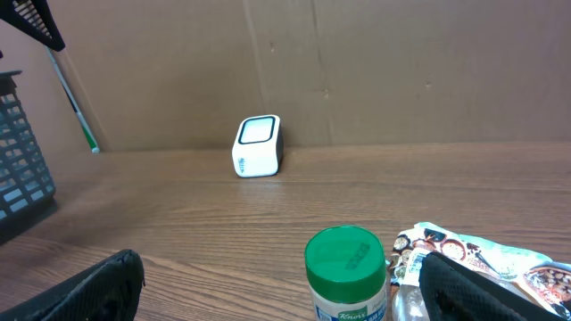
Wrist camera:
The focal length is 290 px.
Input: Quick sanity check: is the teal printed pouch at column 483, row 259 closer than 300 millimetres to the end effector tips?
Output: yes
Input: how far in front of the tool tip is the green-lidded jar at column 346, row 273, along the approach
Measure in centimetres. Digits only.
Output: 9.1
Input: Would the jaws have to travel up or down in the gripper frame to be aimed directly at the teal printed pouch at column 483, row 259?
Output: down
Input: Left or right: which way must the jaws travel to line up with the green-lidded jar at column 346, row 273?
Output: right
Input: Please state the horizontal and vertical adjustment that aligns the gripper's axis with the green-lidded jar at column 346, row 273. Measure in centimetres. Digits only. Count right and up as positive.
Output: (4.8, -9.8)
